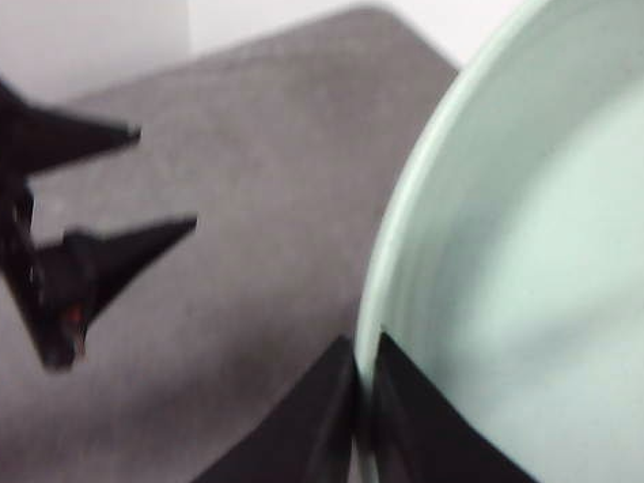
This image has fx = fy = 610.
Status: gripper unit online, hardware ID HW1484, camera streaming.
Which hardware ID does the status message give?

HW1484

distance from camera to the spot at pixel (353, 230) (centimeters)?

about 71.2 cm

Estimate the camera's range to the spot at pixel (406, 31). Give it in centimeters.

about 94.5 cm

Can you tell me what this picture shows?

A close-up, slightly blurry view of a pale green, rimmed dish-like object on the right, with dark pointed gripper fingers on the left and a grey-brown surface behind them.

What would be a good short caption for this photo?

Pale green dish beside dark gripper

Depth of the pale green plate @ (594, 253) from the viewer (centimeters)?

about 15.7 cm

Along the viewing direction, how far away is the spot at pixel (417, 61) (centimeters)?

about 90.4 cm

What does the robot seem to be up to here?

It seems to be handling or moving a pale green dish-like object.

